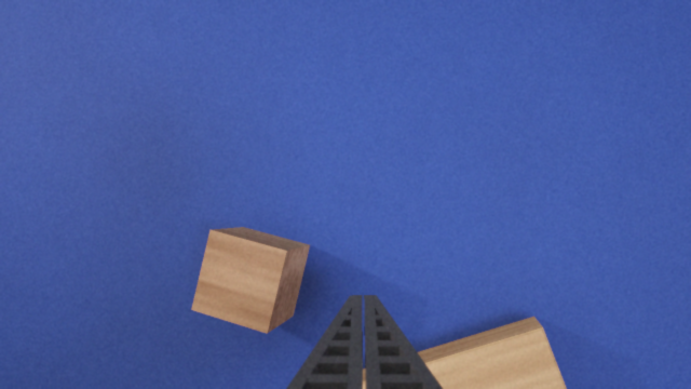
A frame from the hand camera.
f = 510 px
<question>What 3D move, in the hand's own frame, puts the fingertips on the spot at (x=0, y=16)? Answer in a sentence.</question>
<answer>Getting the fingertips onto the spot at (x=0, y=16) requires moving 18.6 centimetres left, 10.3 centimetres up and 12.0 centimetres forward.</answer>
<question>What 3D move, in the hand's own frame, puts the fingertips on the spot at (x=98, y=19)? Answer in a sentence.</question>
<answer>Getting the fingertips onto the spot at (x=98, y=19) requires moving 13.0 centimetres left, 10.0 centimetres up and 10.8 centimetres forward.</answer>
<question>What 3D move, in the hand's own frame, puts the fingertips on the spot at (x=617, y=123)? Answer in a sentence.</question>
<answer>Getting the fingertips onto the spot at (x=617, y=123) requires moving 10.0 centimetres right, 5.3 centimetres up and 5.6 centimetres forward.</answer>
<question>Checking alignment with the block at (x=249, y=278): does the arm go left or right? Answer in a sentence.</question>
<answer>In this image, the block at (x=249, y=278) sits on the gripper's left.</answer>
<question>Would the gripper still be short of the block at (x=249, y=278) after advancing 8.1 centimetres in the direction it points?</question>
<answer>No.</answer>
